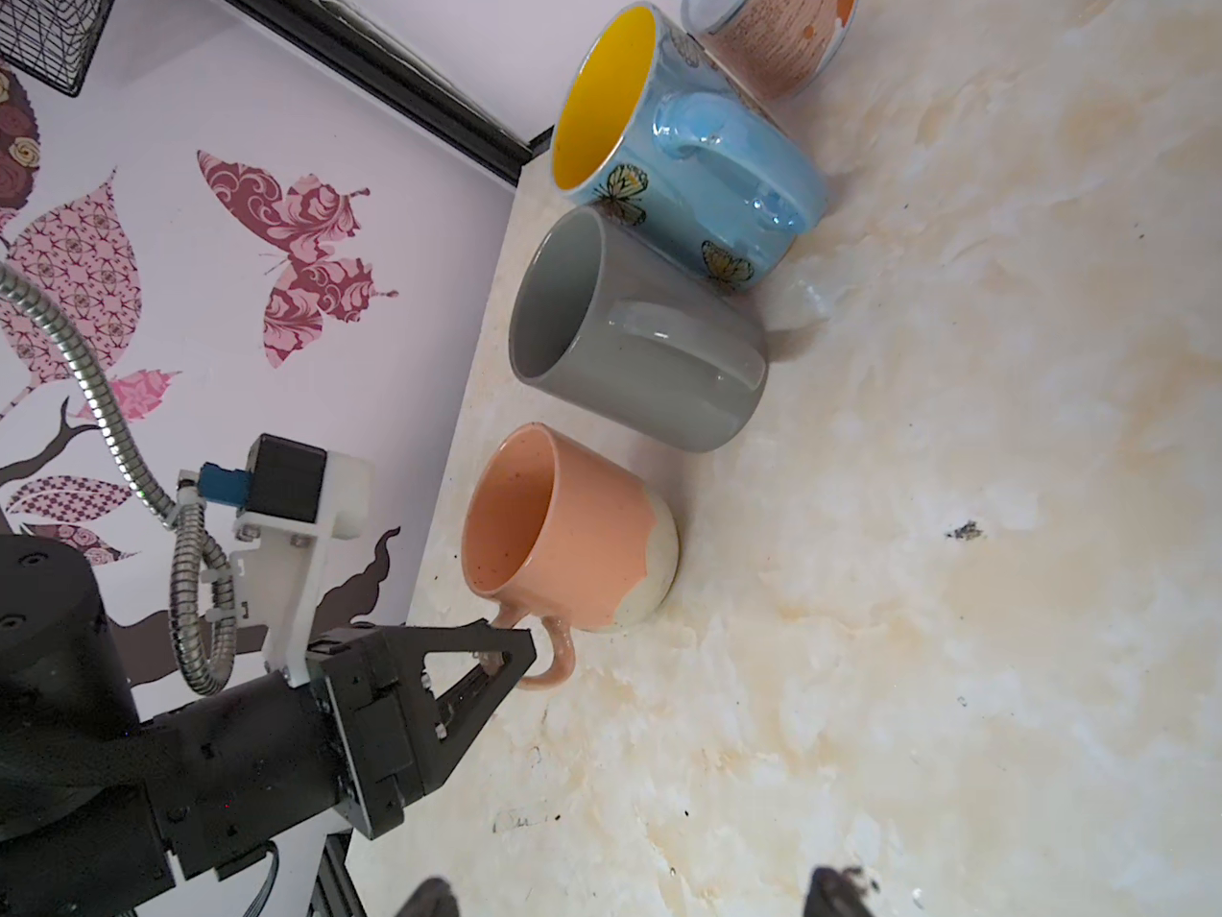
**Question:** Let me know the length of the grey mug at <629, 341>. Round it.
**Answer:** roughly 13 cm

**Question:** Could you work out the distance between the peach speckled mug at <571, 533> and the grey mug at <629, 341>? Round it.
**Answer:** roughly 9 cm

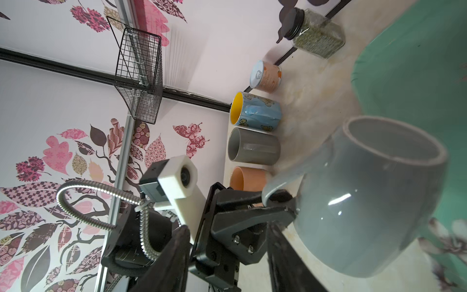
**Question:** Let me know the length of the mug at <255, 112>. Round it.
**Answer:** roughly 14 cm

